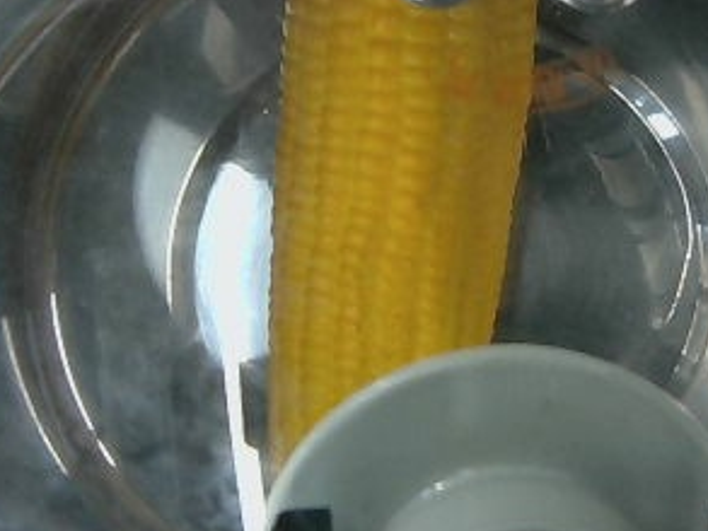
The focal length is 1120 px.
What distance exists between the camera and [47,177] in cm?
23.5

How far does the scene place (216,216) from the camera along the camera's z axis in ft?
0.89

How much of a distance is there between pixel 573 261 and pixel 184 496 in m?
0.11

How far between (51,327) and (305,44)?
9.2cm

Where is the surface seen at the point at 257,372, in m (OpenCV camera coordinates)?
(-0.023, 0.026, 0.282)

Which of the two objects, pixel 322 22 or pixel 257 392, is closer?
pixel 322 22

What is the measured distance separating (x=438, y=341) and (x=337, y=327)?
0.067 feet

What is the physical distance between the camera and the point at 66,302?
26.0cm

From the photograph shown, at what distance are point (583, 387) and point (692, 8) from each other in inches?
4.71

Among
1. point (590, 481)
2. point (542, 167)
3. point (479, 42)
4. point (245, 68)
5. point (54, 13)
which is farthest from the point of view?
point (542, 167)

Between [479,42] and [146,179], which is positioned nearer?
[479,42]

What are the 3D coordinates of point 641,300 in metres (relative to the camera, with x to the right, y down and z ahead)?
(0.073, 0.009, 0.283)

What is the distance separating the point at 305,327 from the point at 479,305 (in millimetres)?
36

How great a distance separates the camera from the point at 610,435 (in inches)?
5.97

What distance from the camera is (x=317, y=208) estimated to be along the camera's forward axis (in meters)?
0.22

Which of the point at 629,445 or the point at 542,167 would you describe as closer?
the point at 629,445

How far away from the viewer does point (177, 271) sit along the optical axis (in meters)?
0.27

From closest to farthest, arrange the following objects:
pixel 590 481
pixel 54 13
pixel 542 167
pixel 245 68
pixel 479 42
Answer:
pixel 590 481
pixel 54 13
pixel 479 42
pixel 245 68
pixel 542 167

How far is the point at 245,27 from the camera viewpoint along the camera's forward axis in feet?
0.78

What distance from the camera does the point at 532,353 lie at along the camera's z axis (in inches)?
5.99

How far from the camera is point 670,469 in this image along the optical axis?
153 mm

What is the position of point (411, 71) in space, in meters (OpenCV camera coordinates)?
(0.011, -0.036, 0.206)

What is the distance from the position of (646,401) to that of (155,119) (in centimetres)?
14.2
